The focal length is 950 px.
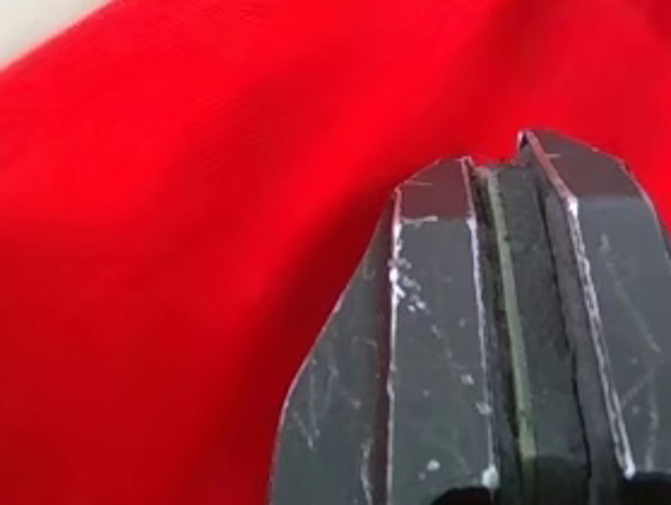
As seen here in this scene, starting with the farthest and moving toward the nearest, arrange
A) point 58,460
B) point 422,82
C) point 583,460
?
1. point 422,82
2. point 58,460
3. point 583,460

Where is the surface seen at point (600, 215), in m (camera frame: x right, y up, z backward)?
(0.020, 0.003, -0.071)

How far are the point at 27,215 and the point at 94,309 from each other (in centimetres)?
1.1

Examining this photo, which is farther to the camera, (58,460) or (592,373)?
(58,460)

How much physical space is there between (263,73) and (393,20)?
0.061 ft

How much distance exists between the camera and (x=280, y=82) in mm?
101

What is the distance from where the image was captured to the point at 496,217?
74 mm

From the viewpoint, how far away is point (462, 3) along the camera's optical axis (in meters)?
0.11

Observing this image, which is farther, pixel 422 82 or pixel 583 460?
pixel 422 82

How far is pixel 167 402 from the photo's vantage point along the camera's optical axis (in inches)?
3.31

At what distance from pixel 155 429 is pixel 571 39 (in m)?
0.07

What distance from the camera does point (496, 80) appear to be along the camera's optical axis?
4.37 inches

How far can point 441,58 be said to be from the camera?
0.11 metres

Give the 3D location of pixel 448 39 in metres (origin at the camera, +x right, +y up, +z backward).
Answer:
(0.013, 0.025, -0.110)

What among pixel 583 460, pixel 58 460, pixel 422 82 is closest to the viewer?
pixel 583 460

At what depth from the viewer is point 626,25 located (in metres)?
0.12

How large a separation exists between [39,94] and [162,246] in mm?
22

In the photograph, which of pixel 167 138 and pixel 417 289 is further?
pixel 167 138

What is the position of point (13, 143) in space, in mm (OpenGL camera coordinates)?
(-31, 11, -93)

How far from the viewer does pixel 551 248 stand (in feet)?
0.23

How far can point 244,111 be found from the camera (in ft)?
0.32

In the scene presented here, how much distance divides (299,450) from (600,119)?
0.224 feet

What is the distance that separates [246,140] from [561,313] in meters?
0.04
